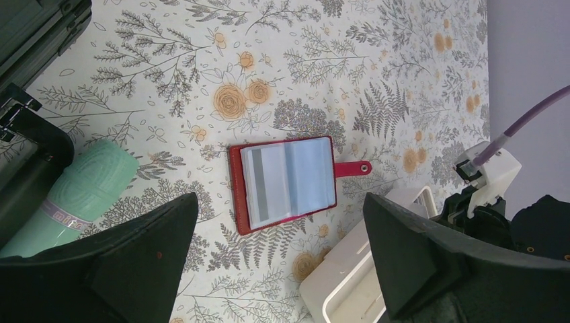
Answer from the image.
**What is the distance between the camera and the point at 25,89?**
219 mm

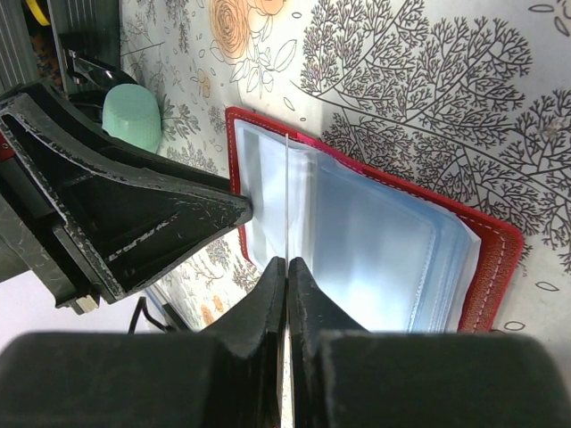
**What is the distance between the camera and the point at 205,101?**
245 mm

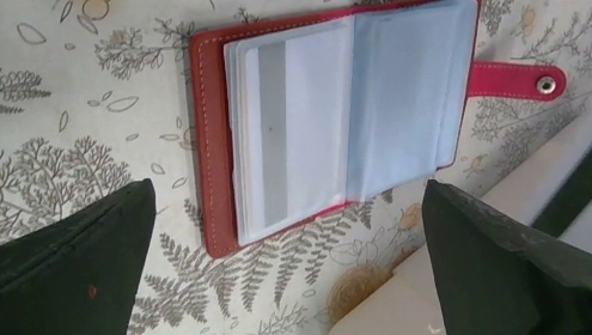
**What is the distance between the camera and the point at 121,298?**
124 mm

